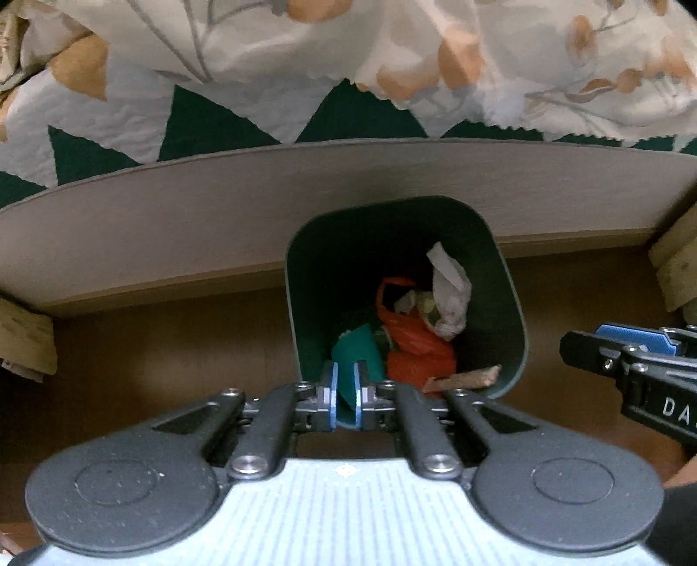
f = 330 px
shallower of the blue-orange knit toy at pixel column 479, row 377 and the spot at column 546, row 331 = not in frame
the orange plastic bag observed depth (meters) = 0.423
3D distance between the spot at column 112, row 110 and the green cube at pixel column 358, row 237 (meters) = green cube not visible
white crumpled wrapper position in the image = column 449, row 296
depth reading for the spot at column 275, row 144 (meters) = 0.273
